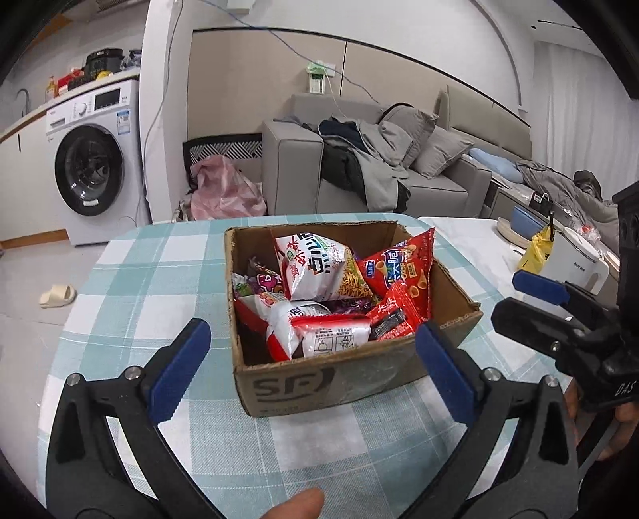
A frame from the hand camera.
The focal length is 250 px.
Prompt: Farther one, the surface at (215,242) or the surface at (385,195)?
Response: the surface at (385,195)

Prompt: Can you measure the surface at (495,147) to the surface at (243,416)? In millimetres, please. A rough figure will do.
Response: around 3469 mm

Prompt: From where this photo was taken, how far away is the surface at (153,176)? In millimetres, please. A rough figure will do.
Response: around 1286 mm

